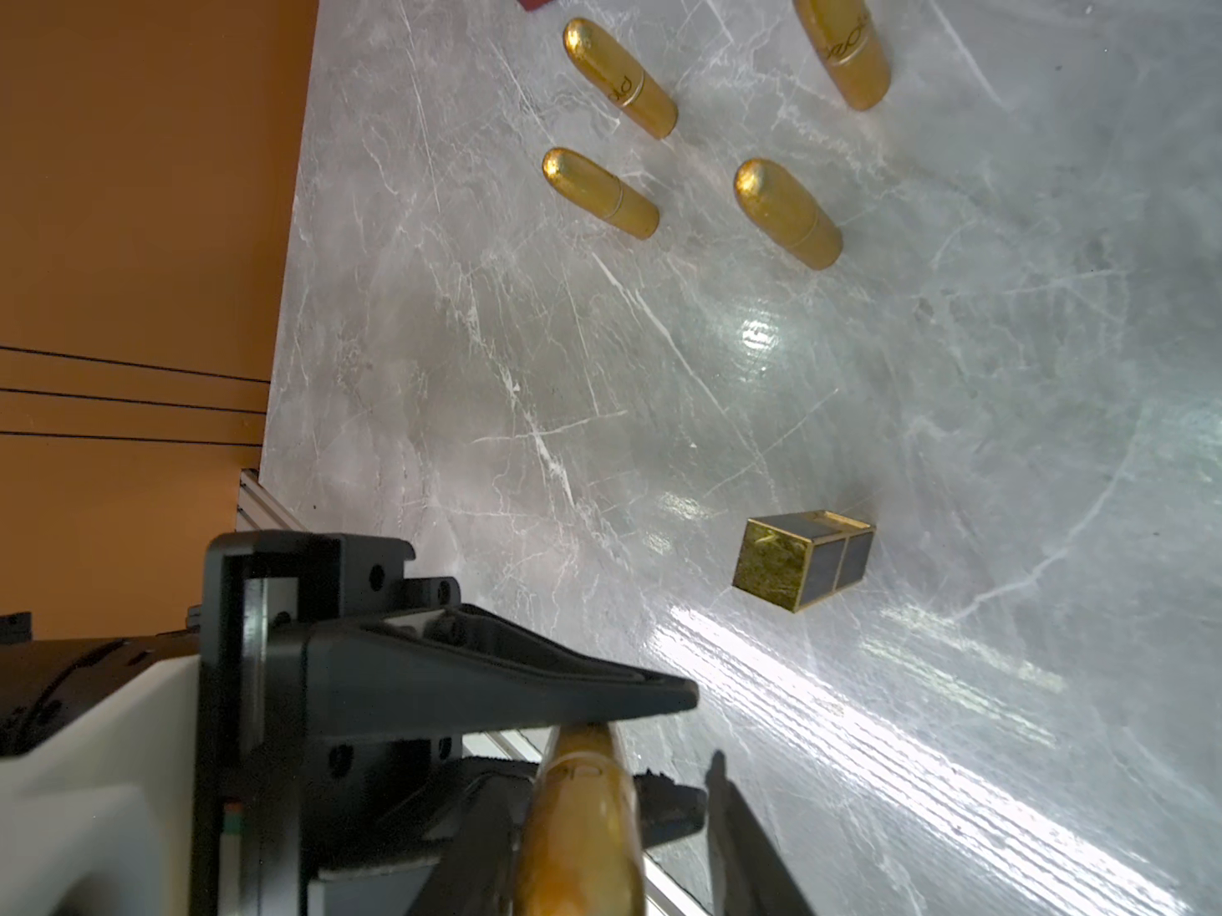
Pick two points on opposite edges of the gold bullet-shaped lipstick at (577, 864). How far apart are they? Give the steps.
Actual size ~ 1.8 cm
Edge pixels: (518, 864), (644, 864)
Apparent size = 644 - 518 = 126 px
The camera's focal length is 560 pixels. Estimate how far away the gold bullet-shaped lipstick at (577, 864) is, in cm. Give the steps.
Distance from the camera = focal length * actual size / apparent size = 560 * 1.8 / 126 = 8.0 cm
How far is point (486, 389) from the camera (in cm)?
38.7
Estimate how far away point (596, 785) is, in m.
0.09
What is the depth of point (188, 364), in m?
0.60
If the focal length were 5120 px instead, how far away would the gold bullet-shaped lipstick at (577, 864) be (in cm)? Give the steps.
Distance from the camera = focal length * actual size / apparent size = 5120 * 1.8 / 126 = 73.1 cm
